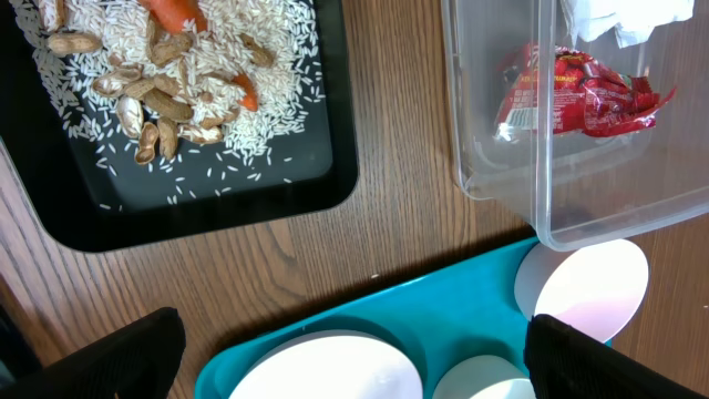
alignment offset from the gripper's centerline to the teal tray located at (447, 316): Right by 0.088m, down by 0.180m.
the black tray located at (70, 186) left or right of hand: Left.
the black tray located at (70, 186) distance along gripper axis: 0.136m.
